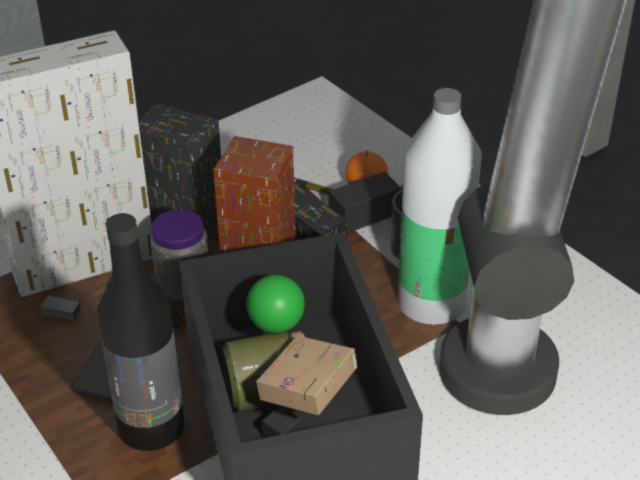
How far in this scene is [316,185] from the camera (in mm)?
1675

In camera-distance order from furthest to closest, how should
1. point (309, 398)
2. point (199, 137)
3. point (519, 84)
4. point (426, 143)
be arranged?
1. point (199, 137)
2. point (426, 143)
3. point (309, 398)
4. point (519, 84)

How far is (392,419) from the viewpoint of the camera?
3.936 ft

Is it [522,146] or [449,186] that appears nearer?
[522,146]

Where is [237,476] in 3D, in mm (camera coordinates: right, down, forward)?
(-83, 238, 1189)

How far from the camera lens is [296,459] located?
1.20 metres

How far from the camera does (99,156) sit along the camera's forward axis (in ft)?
4.71

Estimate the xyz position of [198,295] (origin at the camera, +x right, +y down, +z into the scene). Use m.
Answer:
(-0.138, 0.063, 1.342)

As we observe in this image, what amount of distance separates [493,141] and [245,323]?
1.48m

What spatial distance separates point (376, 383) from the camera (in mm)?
1332

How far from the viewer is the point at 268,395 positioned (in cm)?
126.0

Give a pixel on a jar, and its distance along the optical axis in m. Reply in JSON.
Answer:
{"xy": [175, 246], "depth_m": 1.447}

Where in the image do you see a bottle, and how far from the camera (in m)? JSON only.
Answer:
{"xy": [435, 213], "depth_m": 1.360}

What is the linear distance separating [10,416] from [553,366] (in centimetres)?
63.2

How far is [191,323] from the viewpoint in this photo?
4.492 ft

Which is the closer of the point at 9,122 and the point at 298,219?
the point at 9,122

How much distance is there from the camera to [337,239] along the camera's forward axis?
141.5 cm

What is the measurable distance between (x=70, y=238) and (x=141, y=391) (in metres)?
0.31

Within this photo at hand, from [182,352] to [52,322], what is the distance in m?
0.18
